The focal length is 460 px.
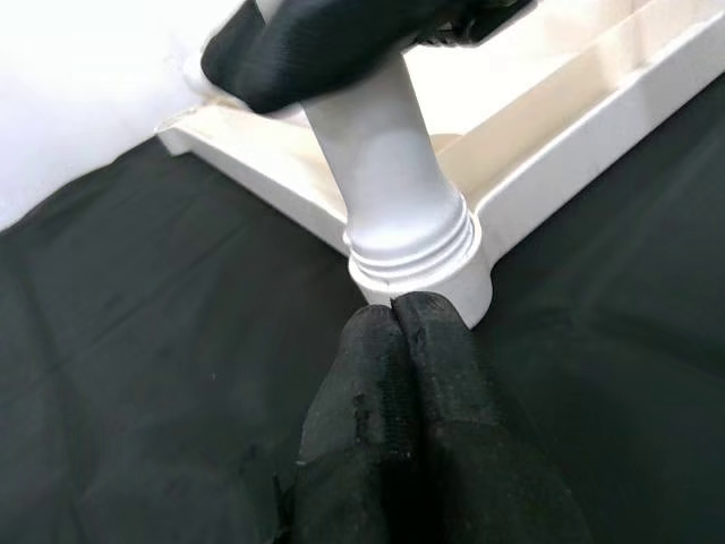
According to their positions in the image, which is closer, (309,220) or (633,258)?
(633,258)

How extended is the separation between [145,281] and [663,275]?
0.314 metres

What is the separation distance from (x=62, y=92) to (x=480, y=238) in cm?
64.0

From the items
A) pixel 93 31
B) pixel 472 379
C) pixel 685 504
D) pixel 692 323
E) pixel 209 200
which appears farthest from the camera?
pixel 93 31

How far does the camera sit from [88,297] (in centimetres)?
34.2

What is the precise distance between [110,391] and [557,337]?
0.749 ft

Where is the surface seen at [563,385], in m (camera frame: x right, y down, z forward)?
(0.068, 0.039, 0.156)

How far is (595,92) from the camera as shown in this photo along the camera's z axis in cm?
21.2

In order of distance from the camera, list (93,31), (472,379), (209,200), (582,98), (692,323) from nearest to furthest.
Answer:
(472,379), (692,323), (582,98), (209,200), (93,31)

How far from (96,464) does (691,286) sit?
0.263 meters

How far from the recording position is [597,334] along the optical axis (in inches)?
6.55

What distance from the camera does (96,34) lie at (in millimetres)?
588

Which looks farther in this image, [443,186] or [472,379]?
[443,186]

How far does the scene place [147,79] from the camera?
0.639m

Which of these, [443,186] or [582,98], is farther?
[582,98]

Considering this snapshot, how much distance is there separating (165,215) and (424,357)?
395 millimetres

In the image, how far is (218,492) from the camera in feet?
0.584

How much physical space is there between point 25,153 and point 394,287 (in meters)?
0.638

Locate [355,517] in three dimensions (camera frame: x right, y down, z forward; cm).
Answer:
(-0.1, 3.0, 5.6)

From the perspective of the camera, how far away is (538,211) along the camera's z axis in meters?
0.208

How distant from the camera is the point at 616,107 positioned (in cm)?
21.1

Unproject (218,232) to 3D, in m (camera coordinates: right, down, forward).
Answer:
(-0.111, -0.029, 0.344)

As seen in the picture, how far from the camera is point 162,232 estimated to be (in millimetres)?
385
